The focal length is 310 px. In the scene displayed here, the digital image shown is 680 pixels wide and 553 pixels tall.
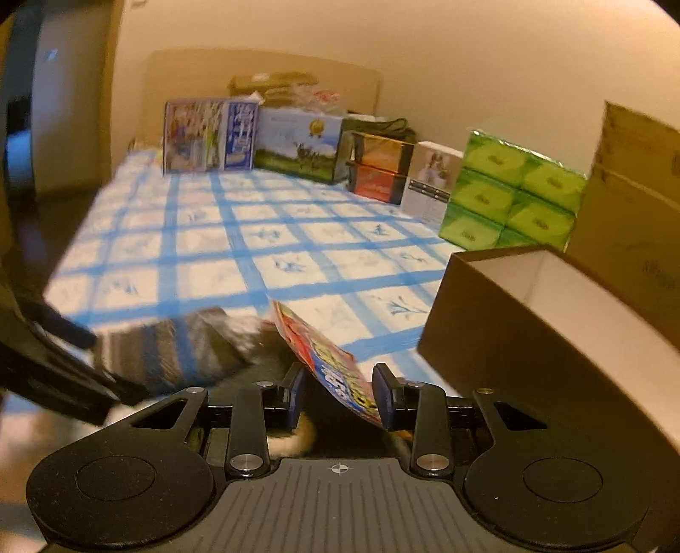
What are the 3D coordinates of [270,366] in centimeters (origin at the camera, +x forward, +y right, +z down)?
(24.6, -5.4, 5.7)

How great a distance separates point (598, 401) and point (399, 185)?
0.715 metres

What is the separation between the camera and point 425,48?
4.127 feet

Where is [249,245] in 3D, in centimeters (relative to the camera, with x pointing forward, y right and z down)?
(47.5, -13.7, -7.5)

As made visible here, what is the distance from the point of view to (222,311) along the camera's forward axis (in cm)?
30.4

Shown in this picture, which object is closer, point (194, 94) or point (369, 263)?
point (369, 263)

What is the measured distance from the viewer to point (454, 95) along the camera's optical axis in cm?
120.3

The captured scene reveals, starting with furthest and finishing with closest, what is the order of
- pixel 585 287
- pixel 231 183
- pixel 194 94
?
pixel 194 94, pixel 231 183, pixel 585 287

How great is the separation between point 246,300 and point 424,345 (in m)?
0.204

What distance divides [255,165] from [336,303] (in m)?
0.722

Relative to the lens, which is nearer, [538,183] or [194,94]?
[538,183]

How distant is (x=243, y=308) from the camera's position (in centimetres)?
34.4

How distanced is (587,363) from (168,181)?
35.36 inches

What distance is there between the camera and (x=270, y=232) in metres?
0.524

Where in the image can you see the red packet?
(327,362)

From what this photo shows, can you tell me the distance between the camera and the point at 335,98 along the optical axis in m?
1.235

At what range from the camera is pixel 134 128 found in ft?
3.959

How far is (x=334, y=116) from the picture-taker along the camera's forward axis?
31.75 inches
